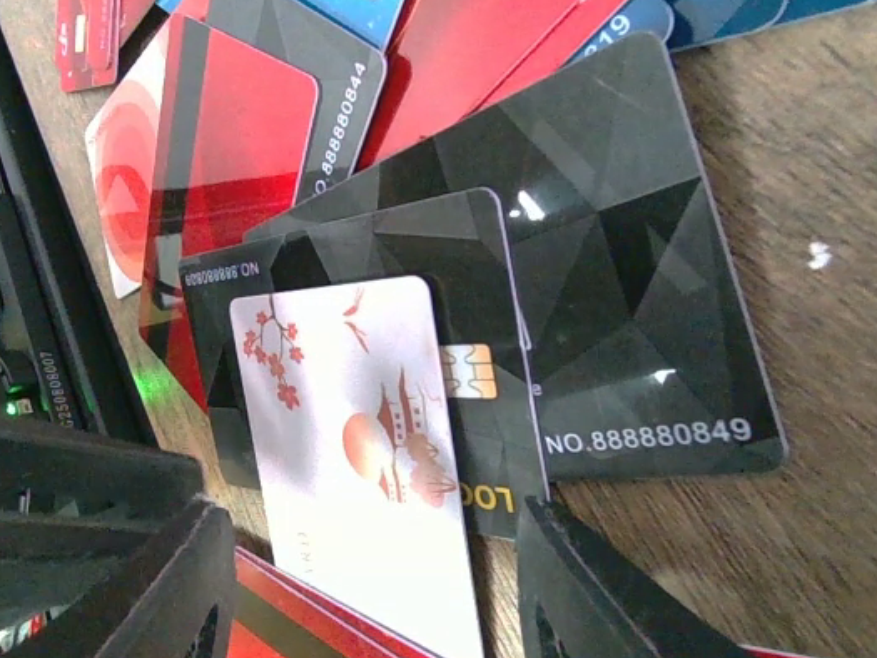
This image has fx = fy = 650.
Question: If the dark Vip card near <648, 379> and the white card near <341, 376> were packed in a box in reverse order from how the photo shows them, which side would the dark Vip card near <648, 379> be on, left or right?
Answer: left

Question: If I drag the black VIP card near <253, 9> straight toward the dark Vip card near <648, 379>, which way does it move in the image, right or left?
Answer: right

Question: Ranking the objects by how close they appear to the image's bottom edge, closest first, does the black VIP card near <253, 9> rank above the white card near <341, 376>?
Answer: no

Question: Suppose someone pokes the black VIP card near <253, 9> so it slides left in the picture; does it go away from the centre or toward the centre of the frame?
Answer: away from the centre

